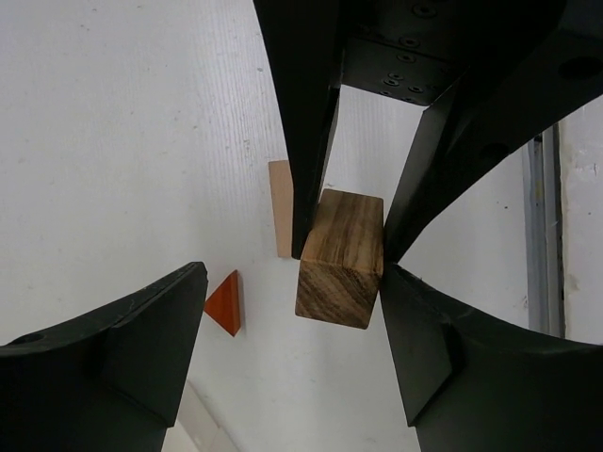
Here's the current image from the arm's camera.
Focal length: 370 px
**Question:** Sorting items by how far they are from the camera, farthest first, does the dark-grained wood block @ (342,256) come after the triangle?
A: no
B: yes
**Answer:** B

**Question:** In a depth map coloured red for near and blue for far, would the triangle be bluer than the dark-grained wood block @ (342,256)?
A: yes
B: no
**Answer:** A

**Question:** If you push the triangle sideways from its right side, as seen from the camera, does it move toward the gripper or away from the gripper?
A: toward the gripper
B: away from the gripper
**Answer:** B

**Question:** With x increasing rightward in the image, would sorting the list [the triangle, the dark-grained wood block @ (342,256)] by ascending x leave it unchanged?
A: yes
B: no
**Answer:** A

